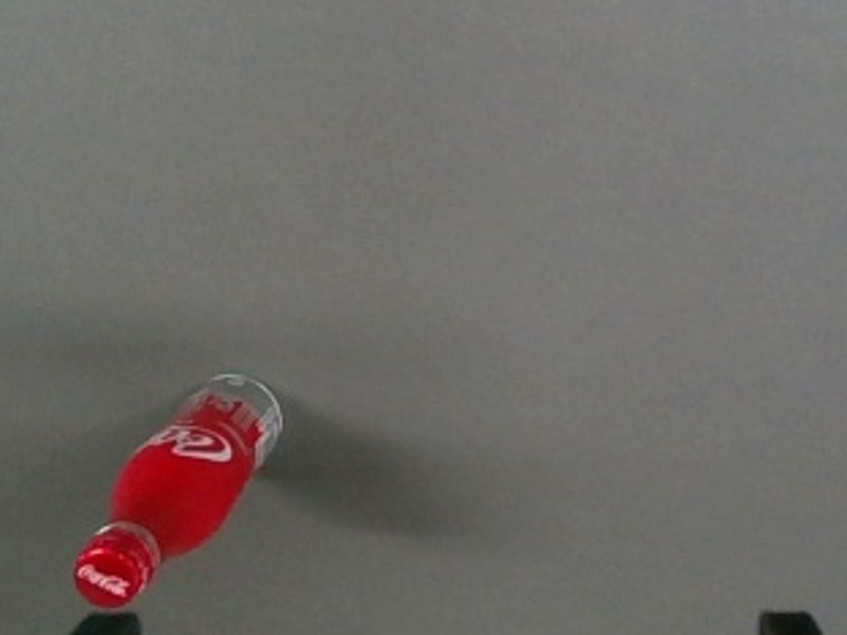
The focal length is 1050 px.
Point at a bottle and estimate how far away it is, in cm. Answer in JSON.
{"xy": [180, 484], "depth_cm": 45.8}
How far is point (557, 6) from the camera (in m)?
0.55
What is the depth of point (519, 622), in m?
0.61
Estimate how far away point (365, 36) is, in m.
0.55
